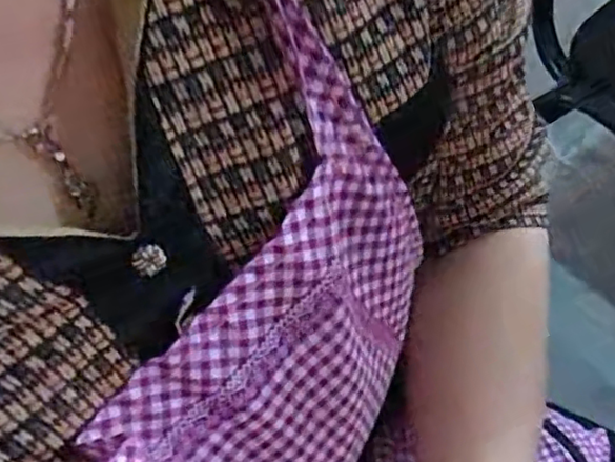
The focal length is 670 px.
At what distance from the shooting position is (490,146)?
0.30 meters

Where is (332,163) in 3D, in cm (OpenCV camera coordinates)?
(1.0, -2.0, 22.3)

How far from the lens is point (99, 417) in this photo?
0.22 metres

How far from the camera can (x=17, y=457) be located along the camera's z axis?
0.671 feet

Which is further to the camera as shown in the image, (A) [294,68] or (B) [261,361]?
(B) [261,361]

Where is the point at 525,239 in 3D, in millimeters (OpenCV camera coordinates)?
(107, 4, 319)

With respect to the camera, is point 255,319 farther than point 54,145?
Yes

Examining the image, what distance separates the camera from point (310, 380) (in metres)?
0.24

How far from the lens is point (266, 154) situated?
0.21 m

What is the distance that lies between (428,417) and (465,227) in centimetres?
9.1

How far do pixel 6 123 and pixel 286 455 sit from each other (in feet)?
0.47

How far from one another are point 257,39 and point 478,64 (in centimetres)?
10.9

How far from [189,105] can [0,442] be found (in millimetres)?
110

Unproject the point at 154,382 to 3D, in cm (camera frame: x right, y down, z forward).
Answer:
(-4.8, 5.0, 22.4)

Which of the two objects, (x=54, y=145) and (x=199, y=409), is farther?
(x=199, y=409)

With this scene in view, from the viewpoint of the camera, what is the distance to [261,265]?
220mm

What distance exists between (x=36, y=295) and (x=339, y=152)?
97 millimetres

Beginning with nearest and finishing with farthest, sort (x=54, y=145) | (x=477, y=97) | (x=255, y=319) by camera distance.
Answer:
(x=54, y=145)
(x=255, y=319)
(x=477, y=97)

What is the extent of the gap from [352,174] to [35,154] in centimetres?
9.3

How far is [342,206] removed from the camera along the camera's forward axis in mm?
234

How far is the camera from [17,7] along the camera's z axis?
171 mm

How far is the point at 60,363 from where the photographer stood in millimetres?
207

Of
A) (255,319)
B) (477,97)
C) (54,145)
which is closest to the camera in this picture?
(54,145)
